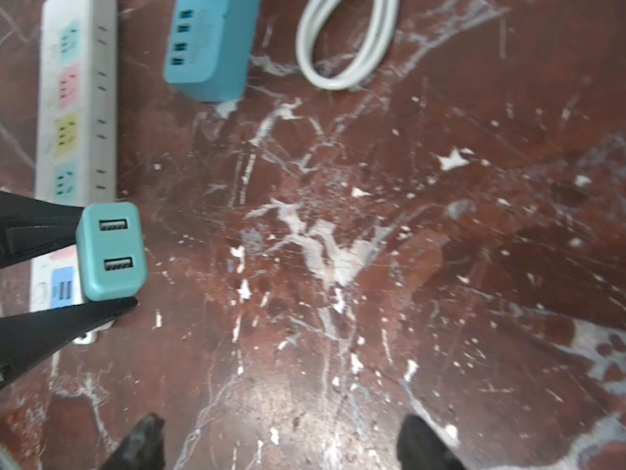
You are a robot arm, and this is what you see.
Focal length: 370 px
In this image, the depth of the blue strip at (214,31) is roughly 232 millimetres.
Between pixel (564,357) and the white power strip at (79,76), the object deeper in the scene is the white power strip at (79,76).
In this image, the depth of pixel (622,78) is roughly 168 millimetres.
